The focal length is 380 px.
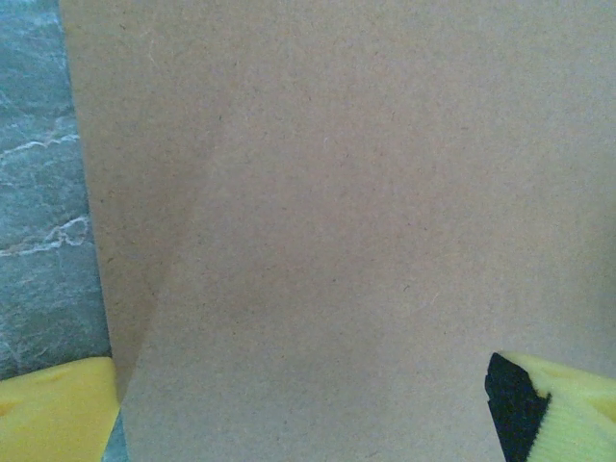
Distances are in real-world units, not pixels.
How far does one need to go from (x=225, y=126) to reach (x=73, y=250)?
0.152 feet

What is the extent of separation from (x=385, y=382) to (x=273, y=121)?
9.2 centimetres

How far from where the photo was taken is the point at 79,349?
0.088 metres

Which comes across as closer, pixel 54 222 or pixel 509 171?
pixel 54 222

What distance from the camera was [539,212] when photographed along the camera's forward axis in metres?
0.155

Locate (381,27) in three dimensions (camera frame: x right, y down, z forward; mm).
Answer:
(24, -62, 114)

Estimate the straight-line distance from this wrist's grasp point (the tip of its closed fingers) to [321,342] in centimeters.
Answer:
2.2

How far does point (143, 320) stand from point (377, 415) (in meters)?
0.083

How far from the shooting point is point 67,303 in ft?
0.282

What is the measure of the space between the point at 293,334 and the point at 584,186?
0.149 meters

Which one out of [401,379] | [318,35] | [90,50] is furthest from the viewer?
[401,379]

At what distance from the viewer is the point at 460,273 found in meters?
0.138

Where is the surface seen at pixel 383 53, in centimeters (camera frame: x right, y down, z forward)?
(2.5, -5.5, 11.5)

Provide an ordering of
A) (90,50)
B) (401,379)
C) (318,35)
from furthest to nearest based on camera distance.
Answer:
1. (401,379)
2. (318,35)
3. (90,50)

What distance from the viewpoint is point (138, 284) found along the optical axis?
0.091 m

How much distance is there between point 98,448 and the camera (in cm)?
8.1

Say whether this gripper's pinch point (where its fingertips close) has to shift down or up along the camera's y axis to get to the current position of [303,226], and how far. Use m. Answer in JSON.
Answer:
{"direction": "up", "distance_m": 0.036}

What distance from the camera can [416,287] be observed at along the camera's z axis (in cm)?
13.0

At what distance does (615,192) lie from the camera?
0.177 m

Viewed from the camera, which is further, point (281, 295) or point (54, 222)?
point (281, 295)

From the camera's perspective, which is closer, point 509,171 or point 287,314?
point 287,314

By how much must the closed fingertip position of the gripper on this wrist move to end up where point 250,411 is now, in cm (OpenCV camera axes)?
(-1.6, 1.6, 1.3)

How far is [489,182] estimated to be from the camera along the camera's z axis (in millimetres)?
141

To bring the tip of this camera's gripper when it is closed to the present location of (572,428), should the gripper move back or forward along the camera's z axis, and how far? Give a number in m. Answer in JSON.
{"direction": "back", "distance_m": 0.030}

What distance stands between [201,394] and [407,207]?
8.4cm

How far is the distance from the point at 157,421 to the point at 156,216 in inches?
2.07

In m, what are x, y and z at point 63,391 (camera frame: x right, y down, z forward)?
(-0.046, 0.031, 0.072)
